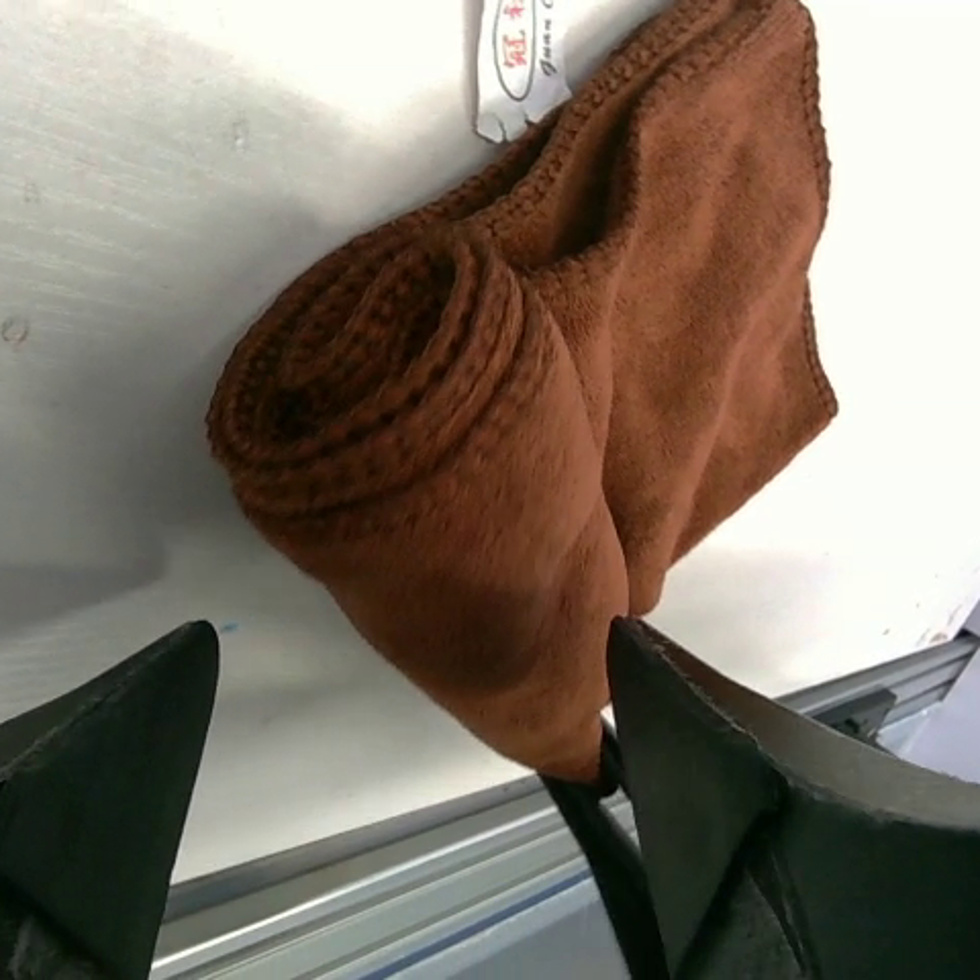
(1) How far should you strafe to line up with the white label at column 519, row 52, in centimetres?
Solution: That's 2.0 centimetres right.
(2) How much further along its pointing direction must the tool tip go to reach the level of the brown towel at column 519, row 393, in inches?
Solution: About 0.6 inches along the axis.
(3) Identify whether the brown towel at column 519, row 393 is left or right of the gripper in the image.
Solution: right
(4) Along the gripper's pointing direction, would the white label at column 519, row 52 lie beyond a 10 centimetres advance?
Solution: no
